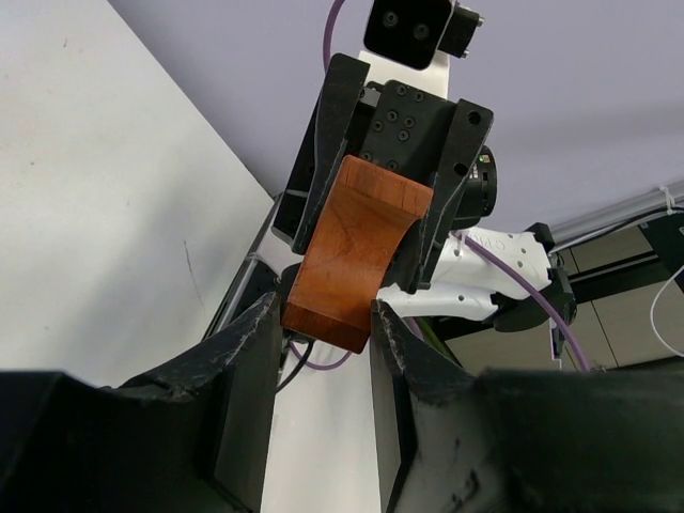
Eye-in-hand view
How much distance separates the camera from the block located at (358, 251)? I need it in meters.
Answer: The estimated depth of the block located at (358, 251) from the camera is 0.146 m.
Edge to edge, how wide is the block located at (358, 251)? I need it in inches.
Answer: A gripper closing on the block located at (358, 251) needs an opening of about 1.1 in.
